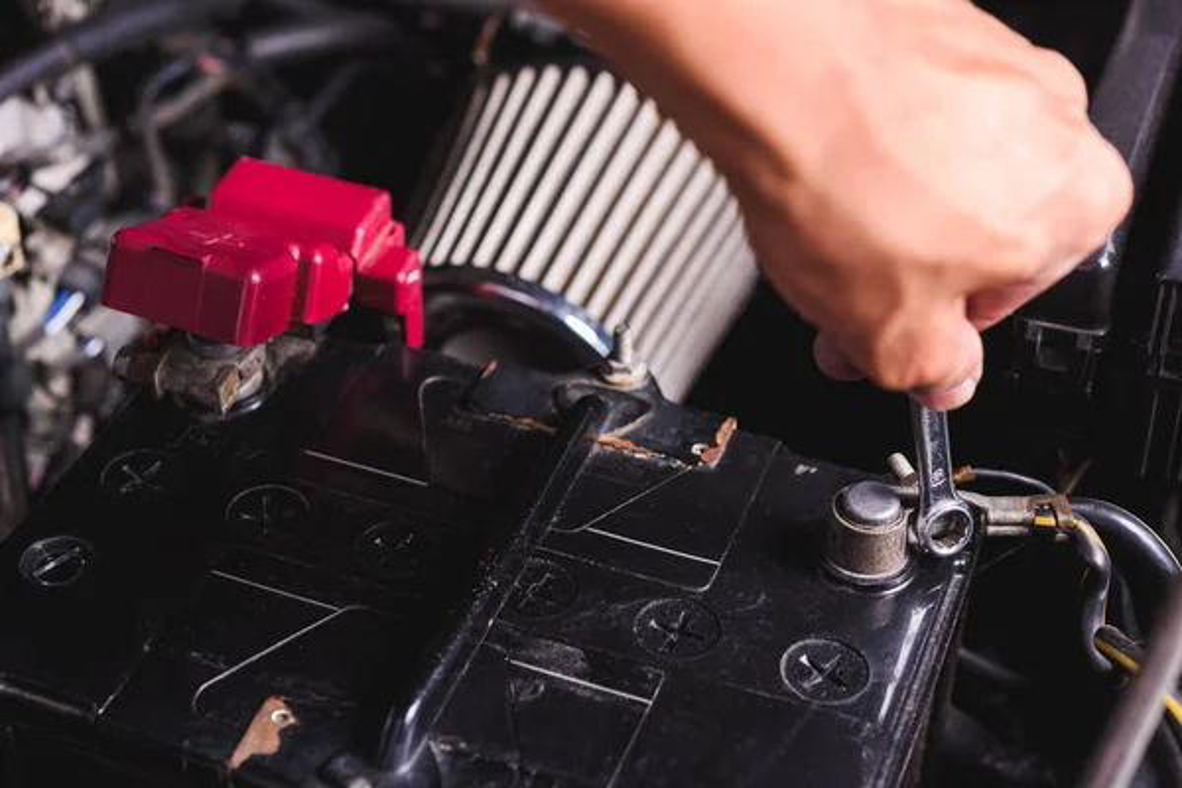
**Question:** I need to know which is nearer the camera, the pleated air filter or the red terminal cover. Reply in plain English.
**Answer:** The red terminal cover is the nearer one.

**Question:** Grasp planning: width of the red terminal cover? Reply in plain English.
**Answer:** The red terminal cover: about 5.4 cm.

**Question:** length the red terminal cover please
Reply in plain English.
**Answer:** I'd put the red terminal cover at 9.5 cm.

